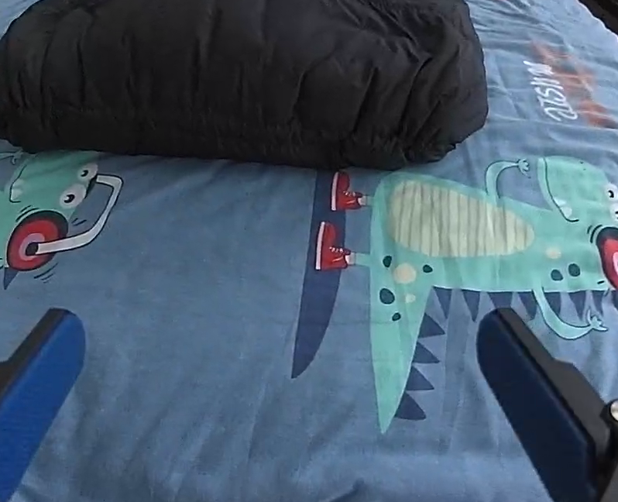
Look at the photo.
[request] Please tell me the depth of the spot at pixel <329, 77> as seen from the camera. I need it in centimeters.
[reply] 38.8 cm
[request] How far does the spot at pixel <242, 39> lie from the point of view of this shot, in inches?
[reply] 15.6 in
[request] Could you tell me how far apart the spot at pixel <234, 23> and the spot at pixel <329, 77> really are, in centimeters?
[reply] 10.8 cm
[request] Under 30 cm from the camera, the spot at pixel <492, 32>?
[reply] No
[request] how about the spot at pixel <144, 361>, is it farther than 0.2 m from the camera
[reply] Yes
